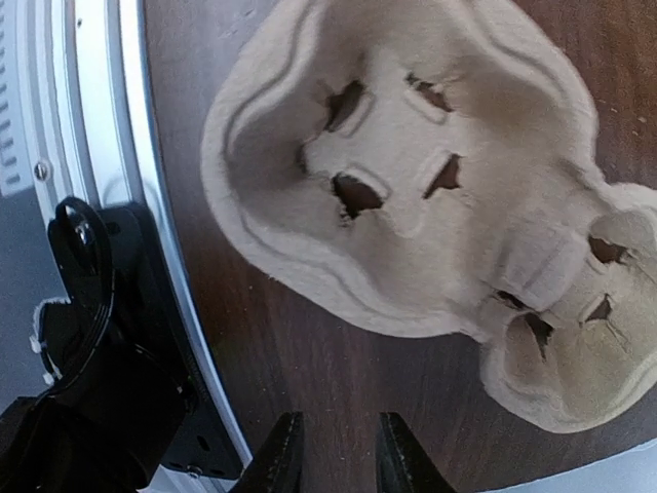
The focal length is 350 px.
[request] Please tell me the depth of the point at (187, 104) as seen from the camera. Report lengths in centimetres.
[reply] 13
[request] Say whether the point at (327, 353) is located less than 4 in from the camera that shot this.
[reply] no
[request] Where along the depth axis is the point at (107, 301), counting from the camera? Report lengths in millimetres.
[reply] 159
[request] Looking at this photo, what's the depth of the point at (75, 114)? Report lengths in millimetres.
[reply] 130
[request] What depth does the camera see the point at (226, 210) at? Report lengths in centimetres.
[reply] 9
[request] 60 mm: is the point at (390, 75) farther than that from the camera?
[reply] yes
